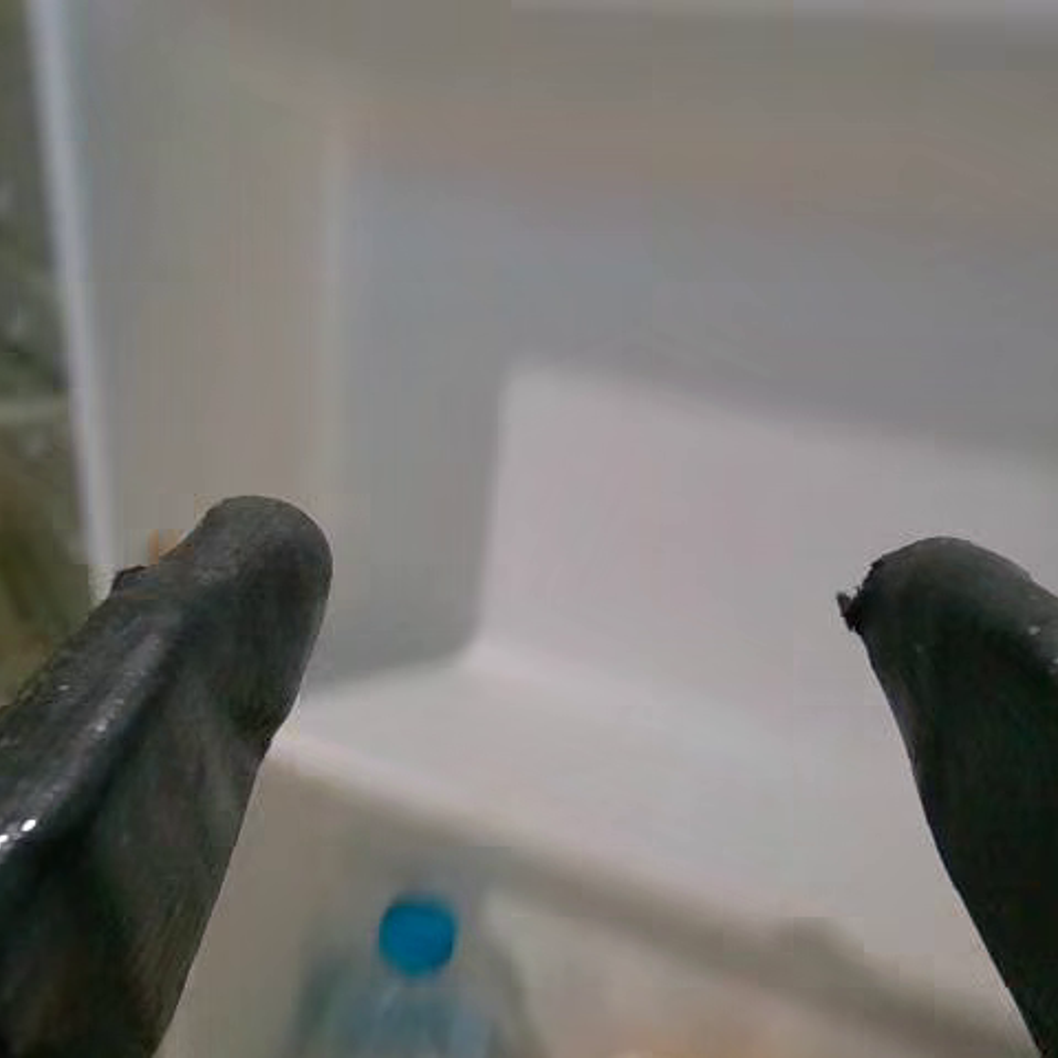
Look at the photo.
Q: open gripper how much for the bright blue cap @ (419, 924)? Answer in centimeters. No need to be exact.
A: About 3 centimeters.
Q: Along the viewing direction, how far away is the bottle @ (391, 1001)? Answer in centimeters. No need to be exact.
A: It's roughly 34 centimeters from the lens.
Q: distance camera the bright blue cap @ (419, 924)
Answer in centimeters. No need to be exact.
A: It's about 33 centimeters away.
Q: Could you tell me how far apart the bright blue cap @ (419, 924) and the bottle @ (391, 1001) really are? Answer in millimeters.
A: Looks like 36 millimeters.
